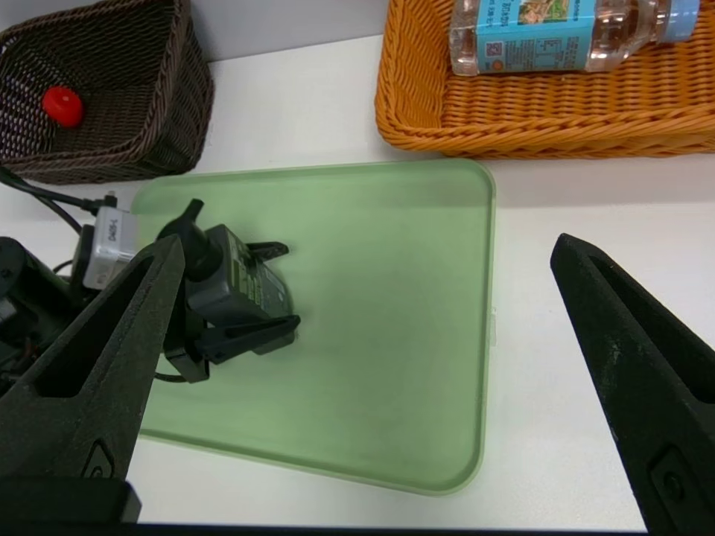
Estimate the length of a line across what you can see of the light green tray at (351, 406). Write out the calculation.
Real span ≈ 27.4 cm
Edge pixels: (313, 167), (313, 470)
Span in pixels = 470 − 167 = 303 px
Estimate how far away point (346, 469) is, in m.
0.371
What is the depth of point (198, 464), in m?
0.418
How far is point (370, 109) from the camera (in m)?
0.483
